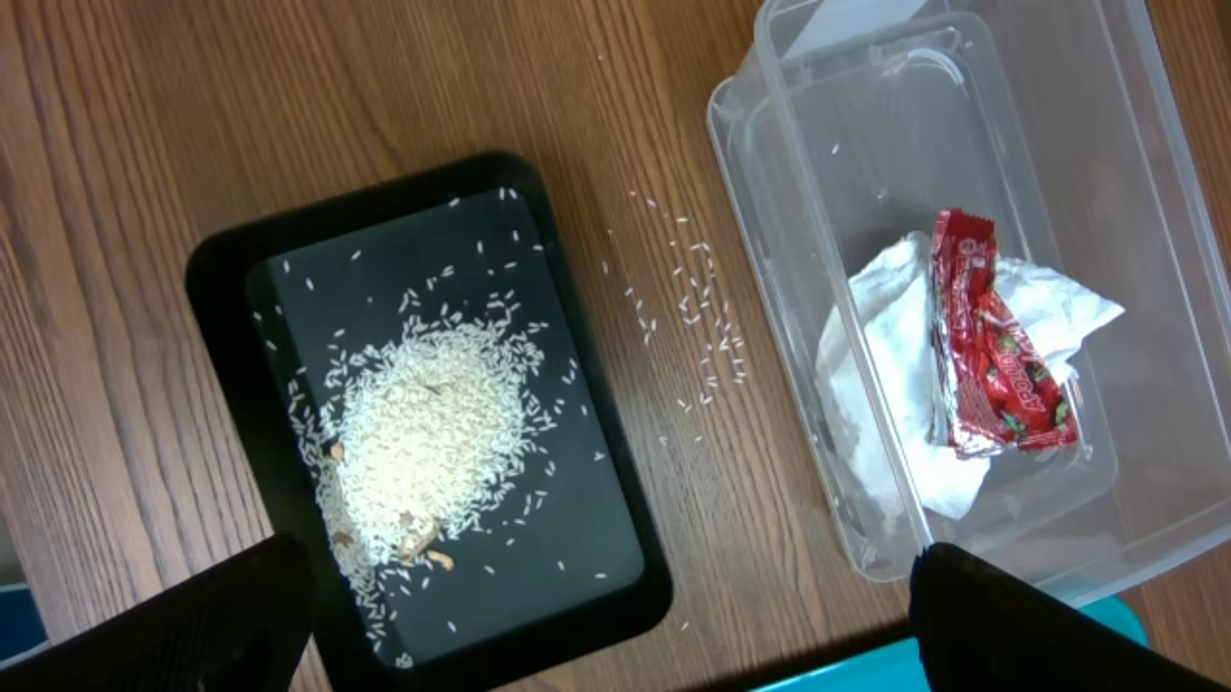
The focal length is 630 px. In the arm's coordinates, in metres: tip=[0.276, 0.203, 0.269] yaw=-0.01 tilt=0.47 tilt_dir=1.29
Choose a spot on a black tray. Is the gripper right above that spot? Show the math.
Black tray: at (535, 614)
Going straight down, the gripper lands at: (552, 402)
Offset right in the picture: about -0.009 m
Offset up in the picture: about -0.126 m
Picture right, in the arm's axes = (cos(yaw), sin(yaw)) = (cos(-0.01), sin(-0.01)) = (1.000, -0.010)
Picture up, in the arm's axes = (-sin(yaw), cos(yaw)) = (0.010, 1.000)
Move = offset right * picture right + offset up * picture up = -0.009 * (1.000, -0.010) + (-0.126) * (0.010, 1.000) = (-0.010, -0.126) m
New position = tip + move = (0.276, 0.203) + (-0.010, -0.126) = (0.266, 0.077) m
Distance to move = sqrt((-0.010)^2 + (-0.126)^2) = 0.126 m
Lined up (within 0.02 m)? 0.126 >= 0.02, so no
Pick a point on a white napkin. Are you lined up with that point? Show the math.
White napkin: at (1058, 308)
Going straight down, the gripper lands at: (552, 402)
Offset right in the picture: about 0.276 m
Offset up in the picture: about 0.058 m
Picture right, in the arm's axes = (cos(yaw), sin(yaw)) = (cos(-0.01), sin(-0.01)) = (1.000, -0.010)
Picture up, in the arm's axes = (-sin(yaw), cos(yaw)) = (0.010, 1.000)
Move = offset right * picture right + offset up * picture up = 0.276 * (1.000, -0.010) + 0.058 * (0.010, 1.000) = (0.277, 0.055) m
New position = tip + move = (0.276, 0.203) + (0.277, 0.055) = (0.553, 0.258) m
Distance to move = sqrt(0.277^2 + 0.055^2) = 0.282 m
Lined up (within 0.02 m)? 0.282 >= 0.02, so no
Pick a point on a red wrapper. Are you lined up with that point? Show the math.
Red wrapper: at (1003, 406)
Going straight down, the gripper lands at: (552, 402)
Offset right in the picture: about 0.237 m
Offset up in the picture: about 0.004 m
Picture right, in the arm's axes = (cos(yaw), sin(yaw)) = (cos(-0.01), sin(-0.01)) = (1.000, -0.010)
Picture up, in the arm's axes = (-sin(yaw), cos(yaw)) = (0.010, 1.000)
Move = offset right * picture right + offset up * picture up = 0.237 * (1.000, -0.010) + 0.004 * (0.010, 1.000) = (0.237, 0.002) m
New position = tip + move = (0.276, 0.203) + (0.237, 0.002) = (0.513, 0.205) m
Distance to move = sqrt(0.237^2 + 0.002^2) = 0.237 m
Lined up (within 0.02 m)? 0.237 >= 0.02, so no
